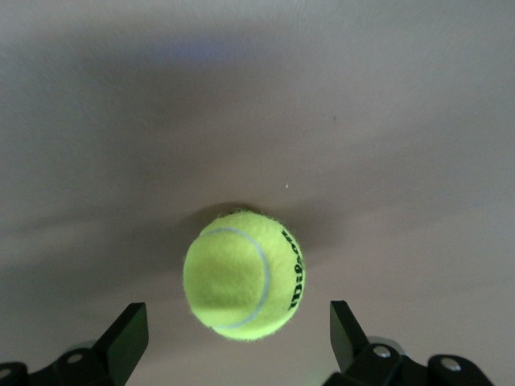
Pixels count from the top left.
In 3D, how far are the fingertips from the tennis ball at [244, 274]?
24 millimetres
